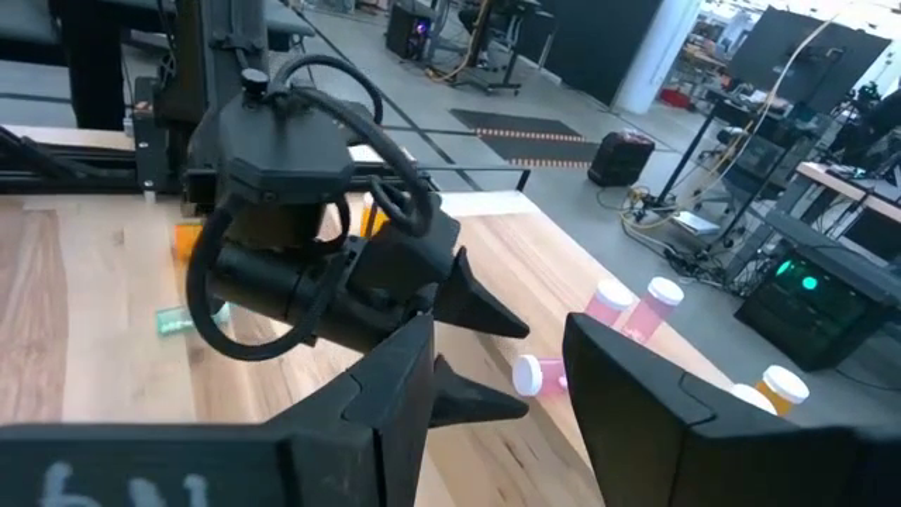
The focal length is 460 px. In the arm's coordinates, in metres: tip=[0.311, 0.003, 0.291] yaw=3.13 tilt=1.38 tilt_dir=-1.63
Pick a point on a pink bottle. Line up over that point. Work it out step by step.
Pink bottle: at (665, 295)
Going straight down, the gripper lands: below the picture
Offset right in the picture ≈ 0.182 m
Offset up in the picture ≈ 0.203 m
Picture right, in the arm's axes = (cos(yaw), sin(yaw)) = (cos(3.13), sin(3.13)) = (-1.000, 0.012)
Picture up, in the arm's axes = (-sin(yaw), cos(yaw)) = (-0.012, -1.000)
Move = offset right * picture right + offset up * picture up = 0.182 * (-1.000, 0.012) + 0.203 * (-0.012, -1.000) = (-0.184, -0.201) m
New position = tip + move = (0.311, 0.003) + (-0.184, -0.201) = (0.127, -0.198) m
Length of the move = sqrt((-0.184)^2 + (-0.201)^2) = 0.273 m
Lined up before the move (within 0.02 m)? 0.273 >= 0.02, so no
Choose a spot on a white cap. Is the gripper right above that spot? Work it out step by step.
White cap: at (780, 379)
Going straight down, the gripper lands: below the picture
Offset right in the picture ≈ 0.242 m
Offset up in the picture ≈ 0.134 m
Picture right, in the arm's axes = (cos(yaw), sin(yaw)) = (cos(3.13), sin(3.13)) = (-1.000, 0.012)
Picture up, in the arm's axes = (-sin(yaw), cos(yaw)) = (-0.012, -1.000)
Move = offset right * picture right + offset up * picture up = 0.242 * (-1.000, 0.012) + 0.134 * (-0.012, -1.000) = (-0.244, -0.131) m
New position = tip + move = (0.311, 0.003) + (-0.244, -0.131) = (0.067, -0.128) m
Length of the move = sqrt((-0.244)^2 + (-0.131)^2) = 0.277 m
Lined up (within 0.02 m)? 0.277 >= 0.02, so no
